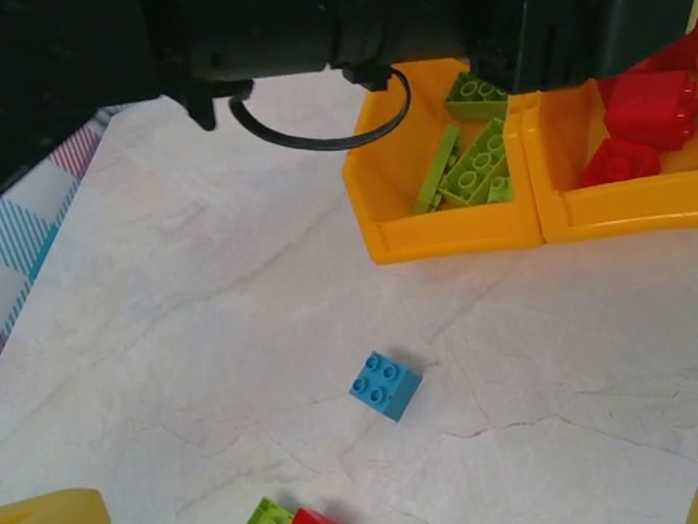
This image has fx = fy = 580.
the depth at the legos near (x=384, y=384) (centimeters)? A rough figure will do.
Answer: 35 centimeters
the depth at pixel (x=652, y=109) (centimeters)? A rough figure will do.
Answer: 31 centimeters
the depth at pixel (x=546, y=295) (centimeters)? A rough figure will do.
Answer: 34 centimeters
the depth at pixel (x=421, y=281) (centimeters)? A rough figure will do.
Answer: 40 centimeters
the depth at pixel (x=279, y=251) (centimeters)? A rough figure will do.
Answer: 51 centimeters
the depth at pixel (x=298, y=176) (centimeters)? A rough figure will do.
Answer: 55 centimeters
